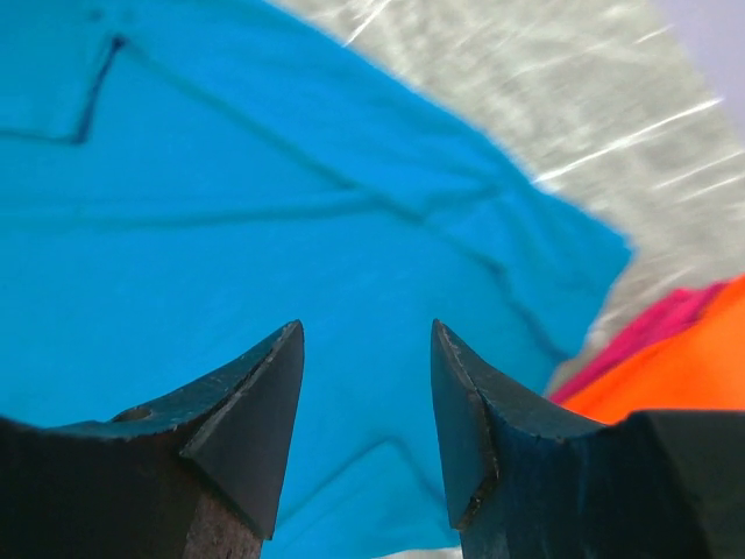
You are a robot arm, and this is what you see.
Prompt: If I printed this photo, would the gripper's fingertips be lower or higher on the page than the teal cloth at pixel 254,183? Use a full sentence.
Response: The gripper's fingertips are lower in the photo.

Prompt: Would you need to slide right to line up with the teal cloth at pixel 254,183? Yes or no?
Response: no

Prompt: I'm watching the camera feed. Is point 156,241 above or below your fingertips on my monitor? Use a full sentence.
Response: In the picture, point 156,241 is above the fingertips.

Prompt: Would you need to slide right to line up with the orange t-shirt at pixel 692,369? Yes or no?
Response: yes

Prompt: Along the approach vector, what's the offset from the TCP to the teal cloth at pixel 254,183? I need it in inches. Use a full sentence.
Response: In the pointing direction, the distance still to close between the jaws and the teal cloth at pixel 254,183 is 6 in.

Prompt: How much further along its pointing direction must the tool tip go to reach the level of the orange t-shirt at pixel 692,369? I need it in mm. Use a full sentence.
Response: Moving straight along its axis, the tool tip reaches the level of the orange t-shirt at pixel 692,369 after 64 mm.

